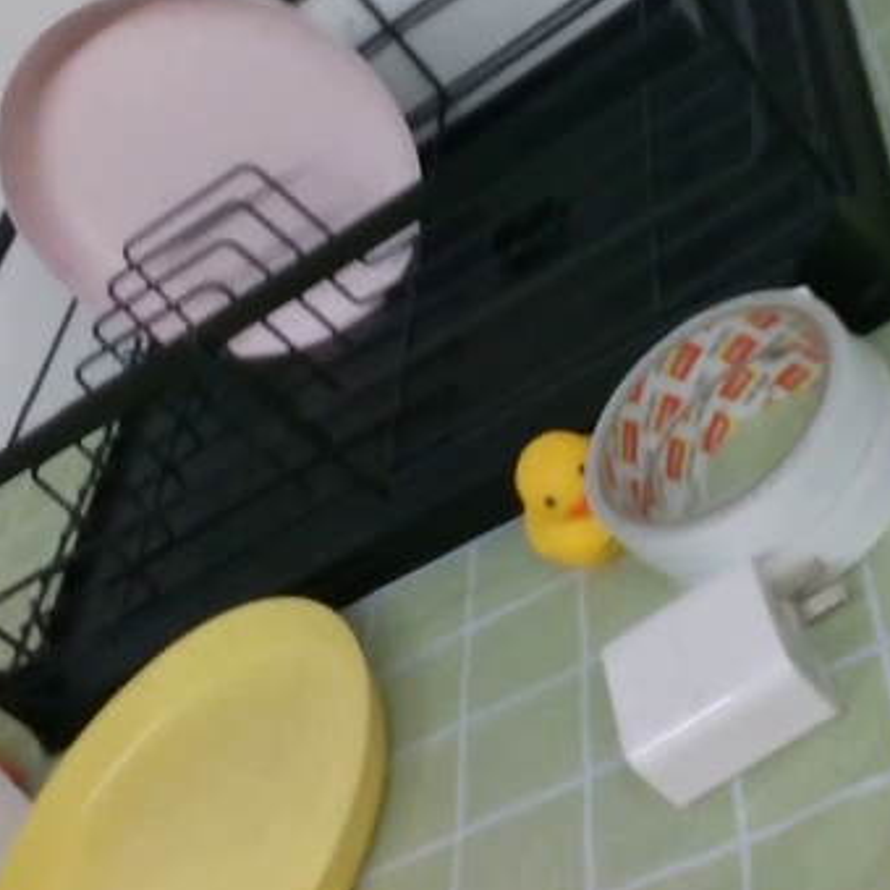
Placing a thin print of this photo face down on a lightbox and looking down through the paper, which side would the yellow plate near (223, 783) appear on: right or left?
Right.
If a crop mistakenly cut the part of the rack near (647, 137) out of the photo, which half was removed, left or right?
Right.
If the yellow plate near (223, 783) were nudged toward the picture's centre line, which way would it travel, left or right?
Right.
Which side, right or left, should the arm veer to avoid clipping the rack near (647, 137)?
Left.
